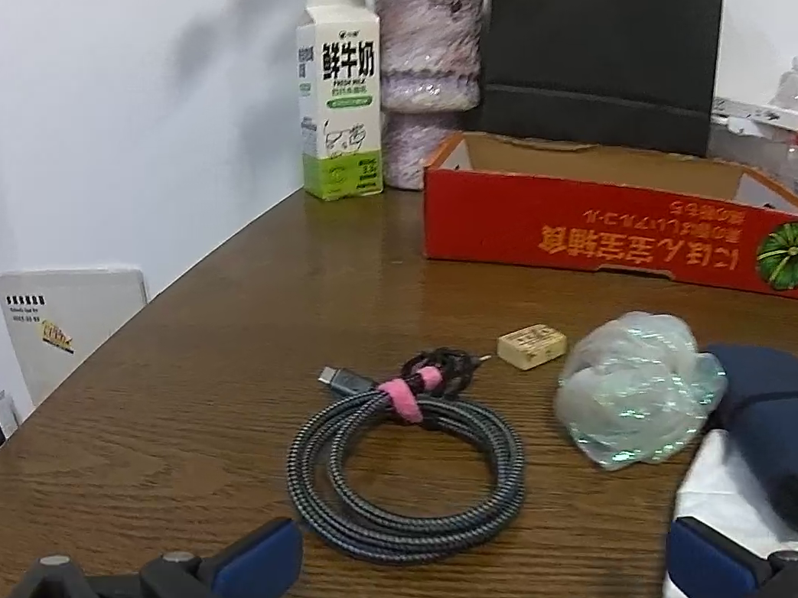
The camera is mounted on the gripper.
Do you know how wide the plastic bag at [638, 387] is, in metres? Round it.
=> about 0.07 m
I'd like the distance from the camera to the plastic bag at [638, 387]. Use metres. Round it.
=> about 0.21 m
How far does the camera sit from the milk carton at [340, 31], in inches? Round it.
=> about 19 in
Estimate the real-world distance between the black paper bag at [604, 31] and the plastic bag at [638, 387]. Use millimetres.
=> about 491 mm
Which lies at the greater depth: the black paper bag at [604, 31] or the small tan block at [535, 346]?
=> the black paper bag
